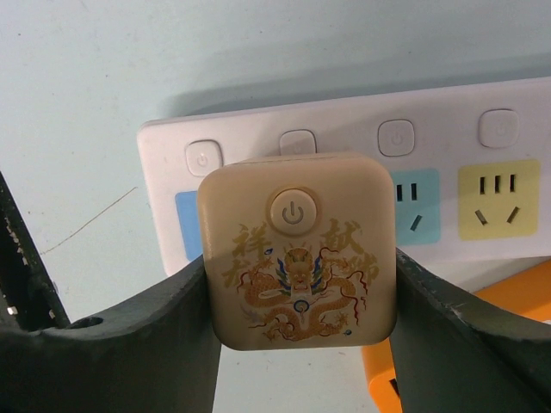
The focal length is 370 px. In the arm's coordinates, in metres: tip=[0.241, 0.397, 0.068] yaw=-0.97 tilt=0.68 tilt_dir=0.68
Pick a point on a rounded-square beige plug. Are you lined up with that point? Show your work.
Rounded-square beige plug: pixel (297, 249)
Spot straight below the gripper: (304, 250)
Gap right in the image ≈ 0.001 m
Gap up in the image ≈ 0.014 m
Image right, in the arm's axes = (cos(yaw), sin(yaw)) = (cos(-0.97), sin(-0.97)) = (0.565, -0.825)
Image up, in the arm's axes = (-sin(yaw), cos(yaw)) = (0.825, 0.565)
Move = gap right × image right + gap up × image up = 0.001 × (0.565, -0.825) + 0.014 × (0.825, 0.565) = (0.012, 0.007) m
New position = tip + move = (0.241, 0.397) + (0.012, 0.007) = (0.253, 0.404) m
Length of the move = √(0.012² + 0.007²) = 0.014 m
Lined up (within 0.02 m)? 0.014 < 0.02, so yes
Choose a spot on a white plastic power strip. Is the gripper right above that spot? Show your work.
White plastic power strip: pixel (489, 128)
Spot straight below the gripper: (304, 250)
Gap right in the image ≈ 0.075 m
Gap up in the image ≈ 0.048 m
Image right, in the arm's axes = (cos(yaw), sin(yaw)) = (cos(-0.97), sin(-0.97)) = (0.565, -0.825)
Image up, in the arm's axes = (-sin(yaw), cos(yaw)) = (0.825, 0.565)
Move = gap right × image right + gap up × image up = 0.075 × (0.565, -0.825) + 0.048 × (0.825, 0.565) = (0.082, -0.035) m
New position = tip + move = (0.241, 0.397) + (0.082, -0.035) = (0.323, 0.362) m
Length of the move = √(0.082² + (-0.035)²) = 0.089 m
Lined up (within 0.02 m)? 0.089 ≥ 0.02, so no
